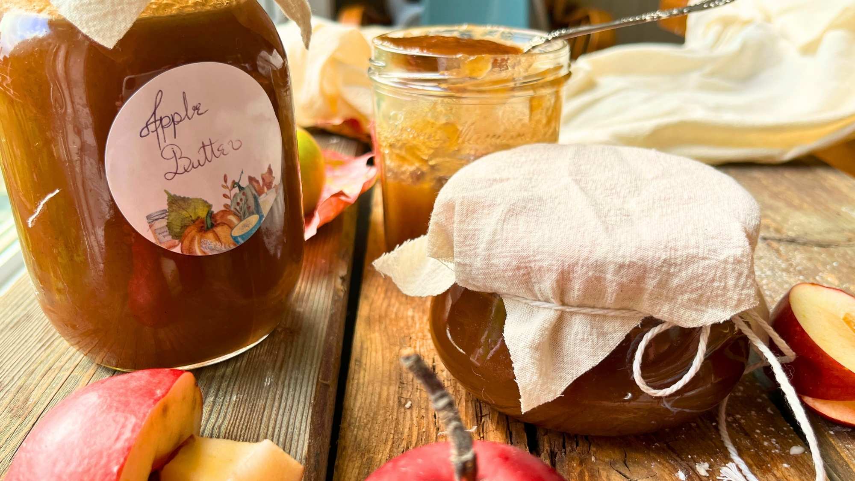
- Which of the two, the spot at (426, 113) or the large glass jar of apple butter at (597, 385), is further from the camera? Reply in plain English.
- That's the spot at (426, 113).
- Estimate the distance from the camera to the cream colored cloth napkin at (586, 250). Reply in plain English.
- It's 23.4 cm away.
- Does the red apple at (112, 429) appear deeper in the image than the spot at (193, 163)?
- no
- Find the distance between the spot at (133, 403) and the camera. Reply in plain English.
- The spot at (133, 403) sits about 22.4 cm away.
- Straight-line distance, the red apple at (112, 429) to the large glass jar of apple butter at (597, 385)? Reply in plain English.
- Estimated: 13.0 cm.
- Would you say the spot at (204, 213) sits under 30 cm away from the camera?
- yes
